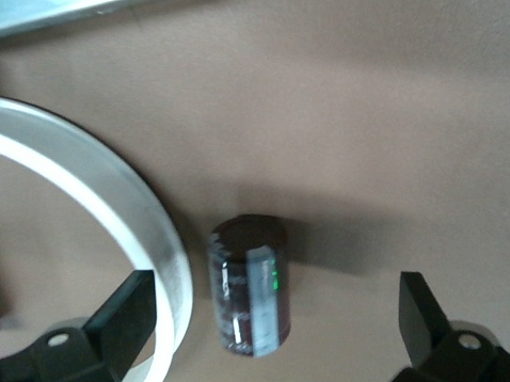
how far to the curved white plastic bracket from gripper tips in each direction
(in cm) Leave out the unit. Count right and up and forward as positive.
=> -9, +7, -1
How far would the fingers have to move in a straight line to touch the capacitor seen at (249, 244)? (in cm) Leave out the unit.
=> 3
